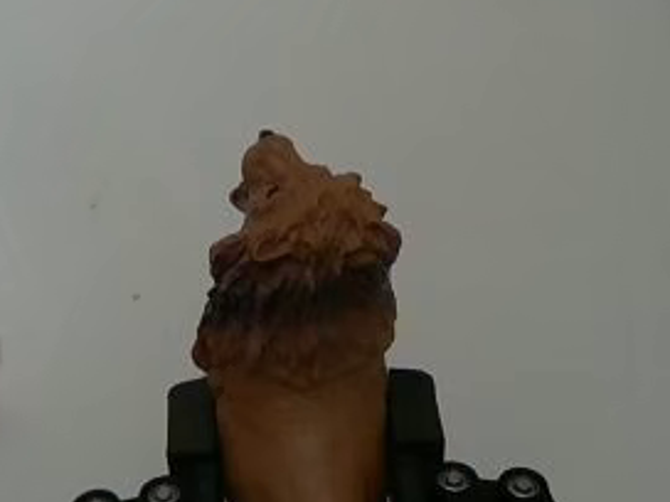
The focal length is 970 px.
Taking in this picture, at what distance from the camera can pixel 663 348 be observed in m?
0.238

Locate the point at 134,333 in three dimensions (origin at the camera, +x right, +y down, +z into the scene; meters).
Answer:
(-0.045, 0.018, 0.215)

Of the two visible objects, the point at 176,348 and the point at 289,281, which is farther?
the point at 176,348

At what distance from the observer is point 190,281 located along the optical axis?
224 mm

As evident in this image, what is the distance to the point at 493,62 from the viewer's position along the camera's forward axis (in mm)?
278

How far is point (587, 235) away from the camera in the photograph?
0.251 metres

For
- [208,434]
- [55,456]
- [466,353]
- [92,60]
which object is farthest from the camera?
[92,60]

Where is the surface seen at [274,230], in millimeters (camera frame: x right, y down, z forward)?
(-10, -4, 160)

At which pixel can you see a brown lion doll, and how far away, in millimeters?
[294, 286], 158 millimeters

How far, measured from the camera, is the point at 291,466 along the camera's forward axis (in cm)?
15.3

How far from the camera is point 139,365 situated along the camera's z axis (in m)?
0.212

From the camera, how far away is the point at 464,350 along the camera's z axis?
0.228 m

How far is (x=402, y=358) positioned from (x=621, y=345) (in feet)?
0.176

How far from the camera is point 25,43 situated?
253 millimetres

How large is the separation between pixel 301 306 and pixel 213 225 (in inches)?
3.15

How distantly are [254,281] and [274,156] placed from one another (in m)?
0.024

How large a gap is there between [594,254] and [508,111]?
0.156 ft

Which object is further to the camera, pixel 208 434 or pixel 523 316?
pixel 523 316
